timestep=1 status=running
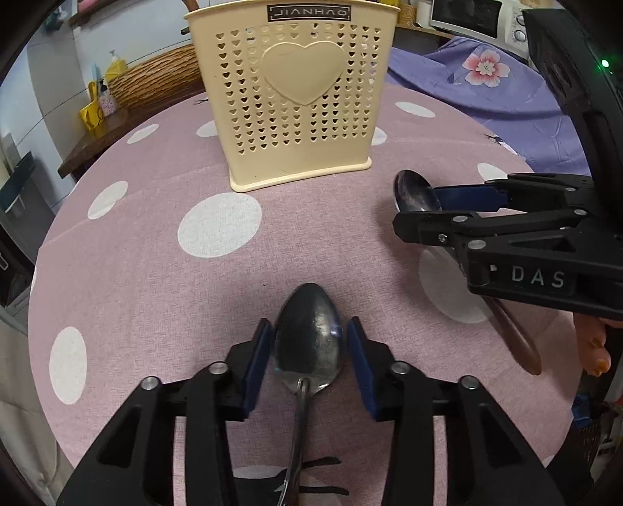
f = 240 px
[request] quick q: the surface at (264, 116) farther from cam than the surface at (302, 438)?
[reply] yep
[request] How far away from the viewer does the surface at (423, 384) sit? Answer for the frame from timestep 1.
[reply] ~6.6 cm
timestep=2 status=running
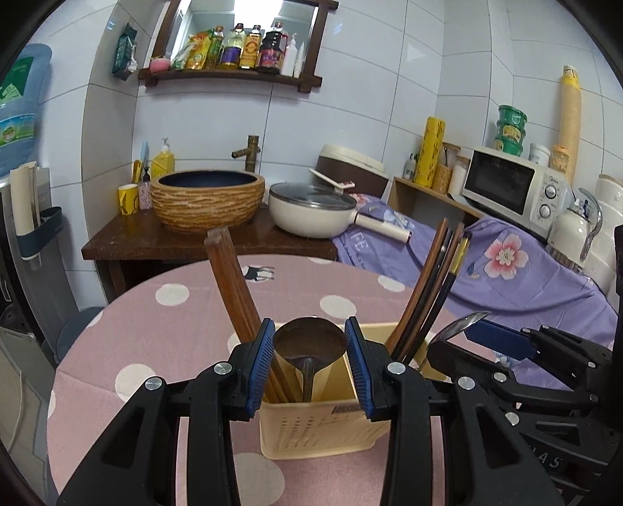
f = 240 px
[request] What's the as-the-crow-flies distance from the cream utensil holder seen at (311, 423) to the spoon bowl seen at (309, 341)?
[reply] ~8.0 cm
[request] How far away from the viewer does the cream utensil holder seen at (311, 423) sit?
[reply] ~14.0 cm
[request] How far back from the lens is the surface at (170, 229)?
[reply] ~62.5 cm
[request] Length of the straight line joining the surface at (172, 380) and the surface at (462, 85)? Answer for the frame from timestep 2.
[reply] ~155.9 cm
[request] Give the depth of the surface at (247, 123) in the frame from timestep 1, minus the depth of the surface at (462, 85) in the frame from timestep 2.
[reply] -65.9 cm
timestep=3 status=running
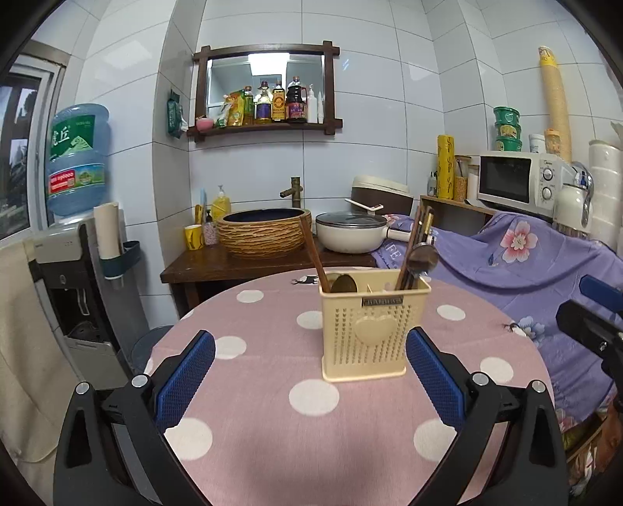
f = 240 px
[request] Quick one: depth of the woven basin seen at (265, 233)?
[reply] ~79.6 cm
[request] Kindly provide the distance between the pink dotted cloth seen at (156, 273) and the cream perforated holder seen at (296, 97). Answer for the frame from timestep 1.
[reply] ~16.1 cm
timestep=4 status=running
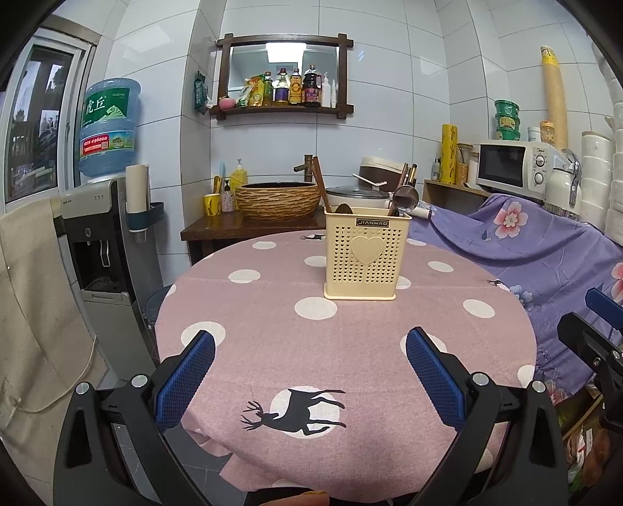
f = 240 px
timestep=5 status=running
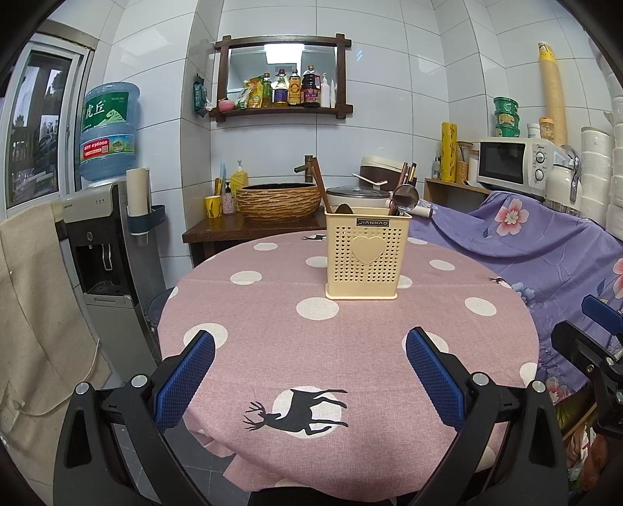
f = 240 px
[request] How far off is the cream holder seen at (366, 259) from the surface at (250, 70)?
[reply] ~133.3 cm
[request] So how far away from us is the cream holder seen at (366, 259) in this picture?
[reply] ~39.3 cm
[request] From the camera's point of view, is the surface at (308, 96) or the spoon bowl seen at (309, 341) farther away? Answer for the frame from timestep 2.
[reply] the surface at (308, 96)
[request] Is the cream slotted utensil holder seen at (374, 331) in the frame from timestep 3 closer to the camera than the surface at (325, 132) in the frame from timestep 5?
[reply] yep
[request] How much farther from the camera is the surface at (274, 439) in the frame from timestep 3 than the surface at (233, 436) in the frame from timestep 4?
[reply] 5.7 cm
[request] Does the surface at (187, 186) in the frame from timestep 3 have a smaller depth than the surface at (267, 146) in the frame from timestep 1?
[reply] nope
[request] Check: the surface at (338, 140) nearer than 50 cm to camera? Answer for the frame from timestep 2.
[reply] nope
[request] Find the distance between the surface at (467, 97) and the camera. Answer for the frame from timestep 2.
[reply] ~79.7 cm
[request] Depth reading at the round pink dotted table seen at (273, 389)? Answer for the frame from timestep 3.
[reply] ~31.6 cm
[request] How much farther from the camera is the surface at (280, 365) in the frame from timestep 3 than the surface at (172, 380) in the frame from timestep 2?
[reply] 11.5 cm
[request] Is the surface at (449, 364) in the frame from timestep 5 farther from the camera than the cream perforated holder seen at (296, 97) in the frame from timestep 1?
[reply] nope
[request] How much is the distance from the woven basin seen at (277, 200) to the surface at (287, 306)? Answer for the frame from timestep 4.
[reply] ~58.0 cm
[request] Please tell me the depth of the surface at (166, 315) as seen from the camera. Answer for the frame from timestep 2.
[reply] ~35.0 cm
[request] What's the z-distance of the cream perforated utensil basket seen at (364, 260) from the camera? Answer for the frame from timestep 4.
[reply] ~39.2 cm
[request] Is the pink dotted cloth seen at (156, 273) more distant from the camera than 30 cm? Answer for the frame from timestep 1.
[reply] nope
